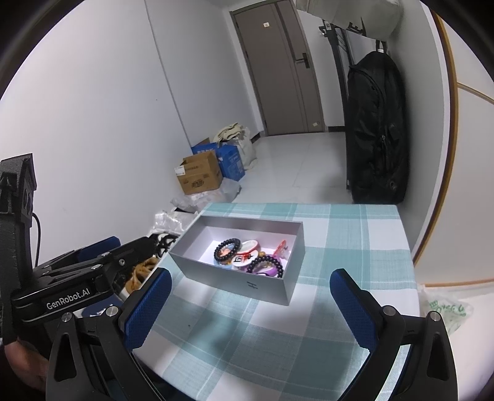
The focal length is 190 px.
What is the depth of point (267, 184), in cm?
140.6
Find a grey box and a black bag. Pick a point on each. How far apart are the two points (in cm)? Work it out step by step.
Grey box: pixel (191, 252), depth ≈ 31.3 cm
Black bag: pixel (376, 128), depth ≈ 33.5 cm
Offset in the image plane ≈ 47.1 cm
Depth offset = 33.5 - 31.3 = 2.2 cm
Total distance = √(offset in the image plane² + depth offset²) = √(47.1² + 2.2²) = 47.2 cm
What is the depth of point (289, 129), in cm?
239.9
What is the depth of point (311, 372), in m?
0.142
